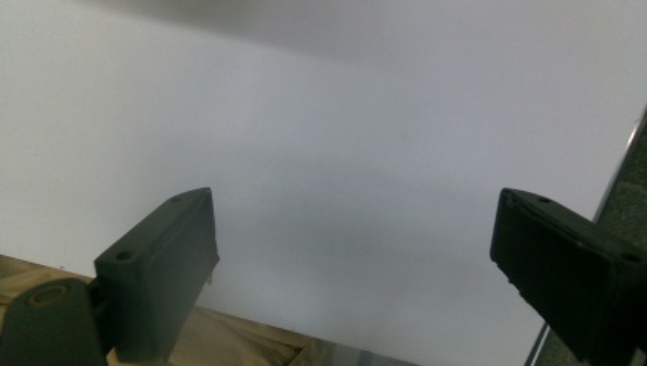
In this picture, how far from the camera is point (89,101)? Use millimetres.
Approximately 249 millimetres

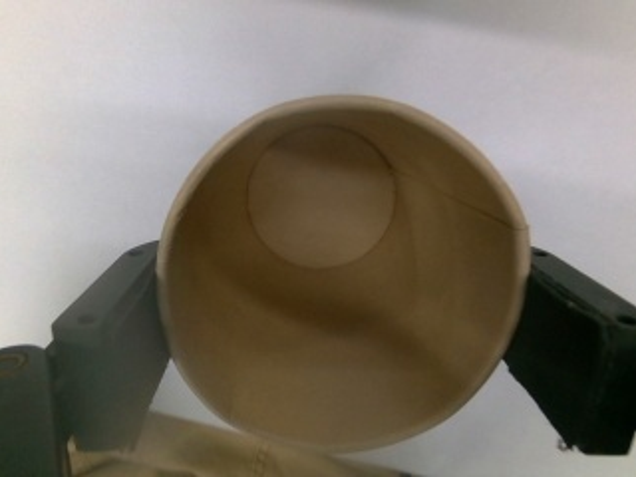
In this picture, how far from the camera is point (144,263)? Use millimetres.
Approximately 79 millimetres

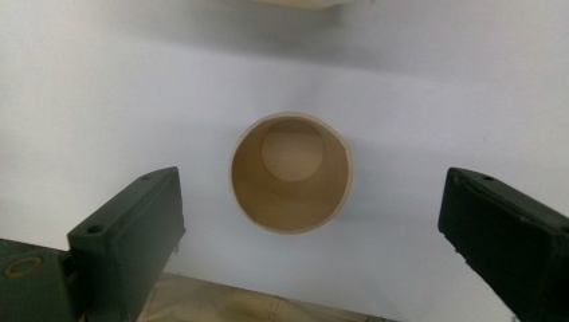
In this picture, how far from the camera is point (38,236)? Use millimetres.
Approximately 278 millimetres

